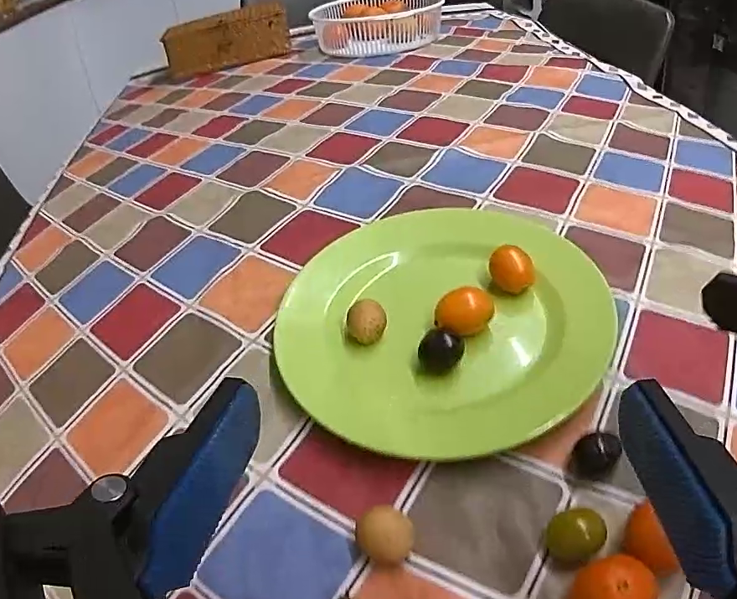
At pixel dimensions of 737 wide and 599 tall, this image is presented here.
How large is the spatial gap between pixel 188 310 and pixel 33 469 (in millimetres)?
180

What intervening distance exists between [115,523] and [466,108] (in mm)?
624

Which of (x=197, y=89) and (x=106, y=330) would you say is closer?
(x=106, y=330)

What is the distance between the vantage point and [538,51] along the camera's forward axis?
0.764 metres

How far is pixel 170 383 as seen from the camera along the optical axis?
0.341m

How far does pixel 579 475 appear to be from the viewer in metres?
0.246

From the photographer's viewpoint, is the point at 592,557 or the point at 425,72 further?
the point at 425,72

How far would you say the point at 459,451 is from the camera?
0.250 m

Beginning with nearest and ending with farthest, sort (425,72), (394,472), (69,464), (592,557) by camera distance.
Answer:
(592,557) → (394,472) → (69,464) → (425,72)

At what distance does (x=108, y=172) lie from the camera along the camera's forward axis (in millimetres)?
638

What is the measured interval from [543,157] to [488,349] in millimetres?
270

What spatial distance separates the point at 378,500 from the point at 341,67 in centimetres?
74.4

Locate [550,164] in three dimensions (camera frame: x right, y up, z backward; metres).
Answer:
(0.182, 0.134, -0.481)

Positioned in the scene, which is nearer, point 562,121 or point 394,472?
point 394,472

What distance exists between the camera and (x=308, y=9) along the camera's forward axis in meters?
1.181

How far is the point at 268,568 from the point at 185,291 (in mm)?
247

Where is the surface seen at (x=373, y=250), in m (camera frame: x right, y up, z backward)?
(0.003, 0.037, -0.389)

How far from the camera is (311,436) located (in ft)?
0.966

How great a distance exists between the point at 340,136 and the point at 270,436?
1.316ft

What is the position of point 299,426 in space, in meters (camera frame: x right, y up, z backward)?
(-0.042, -0.076, -0.302)

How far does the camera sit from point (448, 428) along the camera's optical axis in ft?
0.877

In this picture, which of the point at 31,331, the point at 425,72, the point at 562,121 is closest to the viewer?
the point at 31,331

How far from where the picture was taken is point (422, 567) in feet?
0.745
